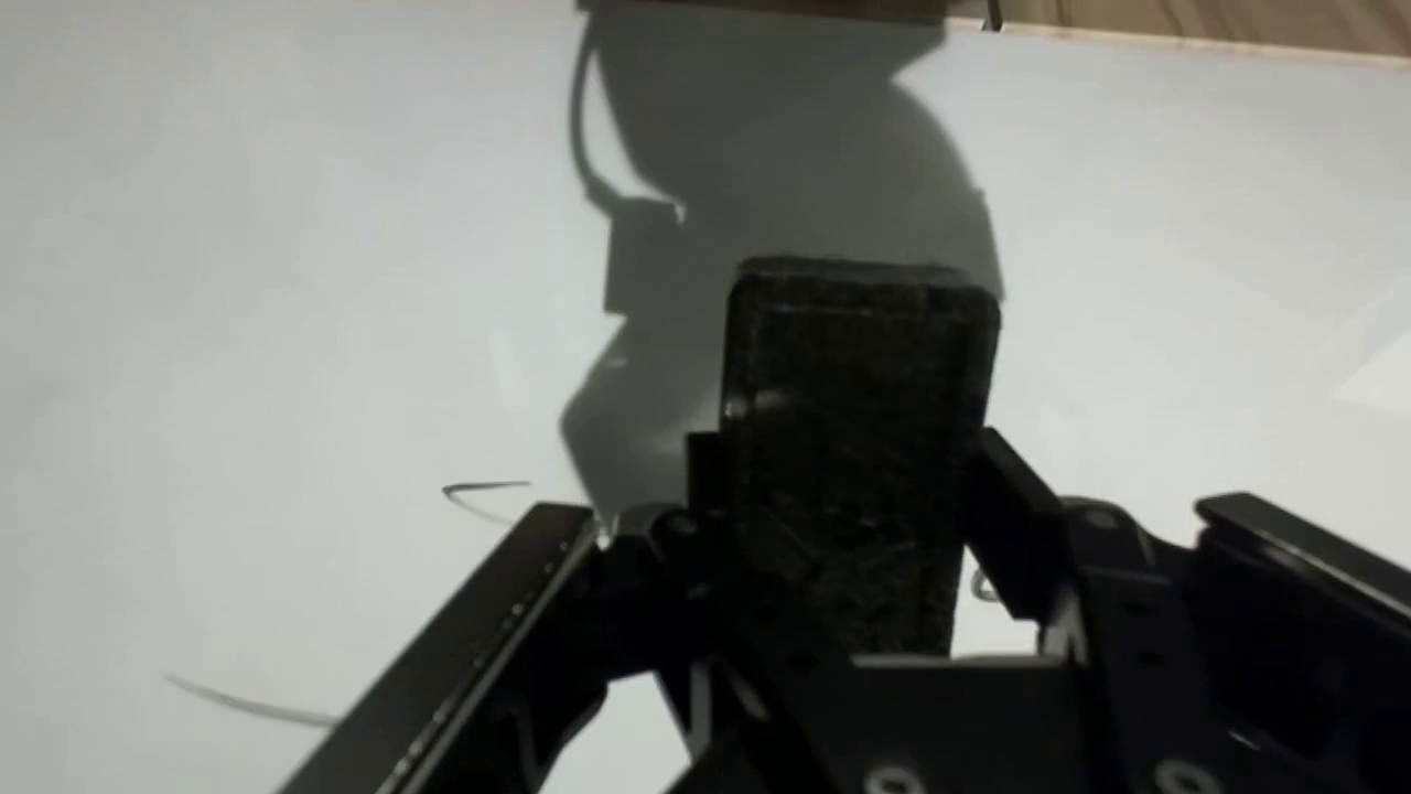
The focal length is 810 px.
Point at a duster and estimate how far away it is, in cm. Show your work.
Position in the image: (860, 376)
Endpoints: (719, 433), (965, 471)
Apparent size = sqrt((965 - 719)**2 + (471 - 433)**2) = 249 px
Real size ~ 4.9 cm
Depth = focal length * real size / apparent size = 810 * 4.9 / 249 = 15.9 cm
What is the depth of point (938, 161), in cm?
43.6
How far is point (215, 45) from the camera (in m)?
0.44
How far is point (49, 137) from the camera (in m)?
0.40
